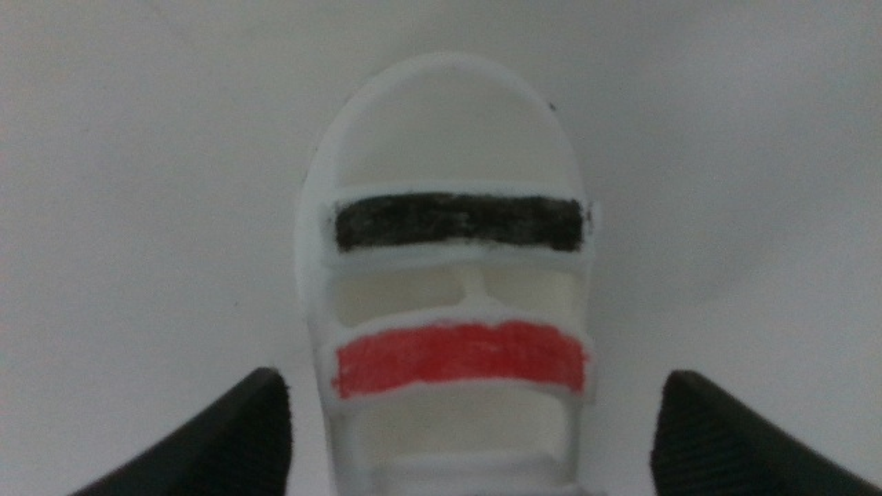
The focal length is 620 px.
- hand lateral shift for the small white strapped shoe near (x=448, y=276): 0.005 m left
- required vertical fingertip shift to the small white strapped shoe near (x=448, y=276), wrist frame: 0.030 m up
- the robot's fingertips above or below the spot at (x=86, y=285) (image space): below
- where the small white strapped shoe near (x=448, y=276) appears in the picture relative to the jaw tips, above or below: above
